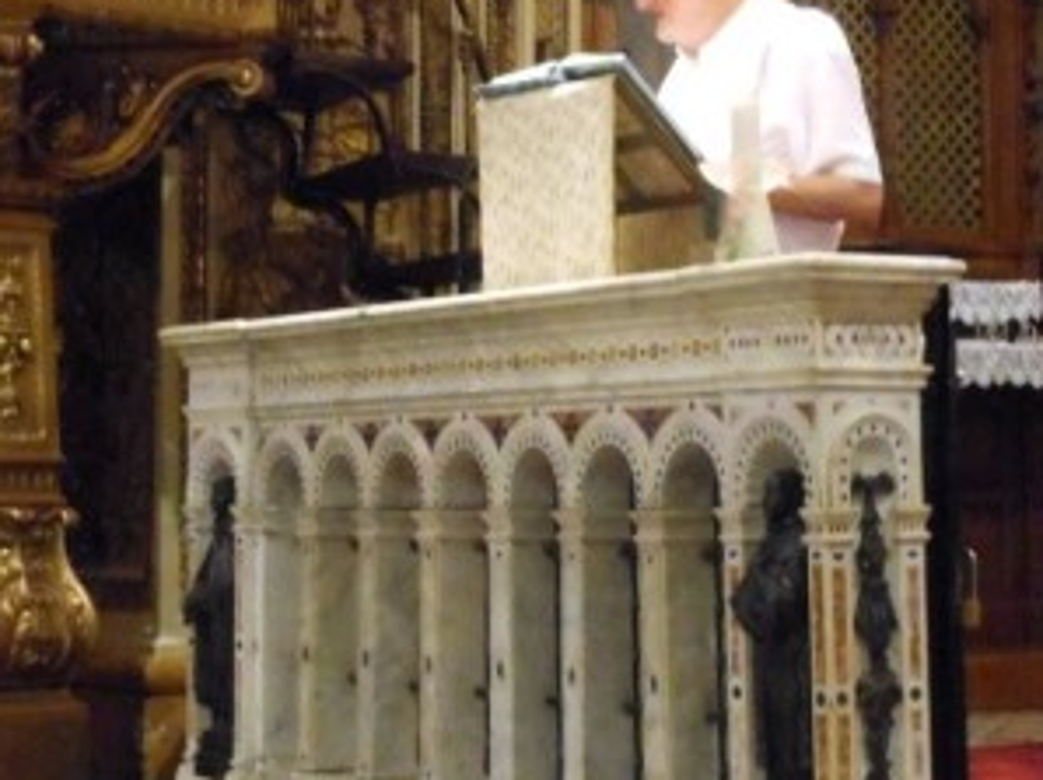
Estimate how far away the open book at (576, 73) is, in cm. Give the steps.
Endpoints: (524, 66), (718, 209)
Actual span ≈ 39.3 cm
Span in the image = √((718 - 524)² + (209 - 66)²) = 241 px
Focal length ≈ 2860 px
Depth = focal length × actual span / span in the image = 2860 × 39.3 / 241 = 466.4 cm
